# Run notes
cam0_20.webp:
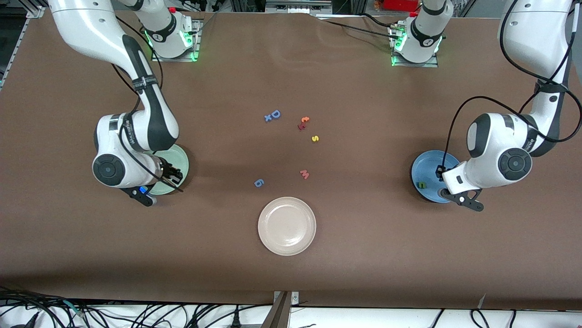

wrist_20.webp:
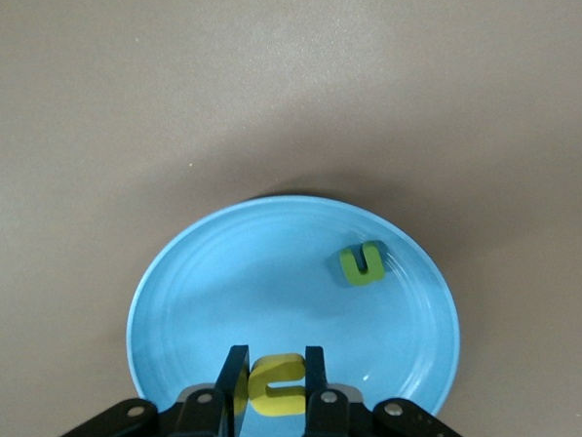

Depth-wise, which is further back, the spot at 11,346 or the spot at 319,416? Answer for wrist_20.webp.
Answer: spot at 11,346
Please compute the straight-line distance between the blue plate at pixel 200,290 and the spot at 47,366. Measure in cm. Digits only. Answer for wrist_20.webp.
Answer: 12.6
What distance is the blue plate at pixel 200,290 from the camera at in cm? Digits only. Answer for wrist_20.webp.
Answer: 23.4
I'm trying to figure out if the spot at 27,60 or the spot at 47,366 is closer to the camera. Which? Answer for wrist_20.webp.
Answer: spot at 27,60
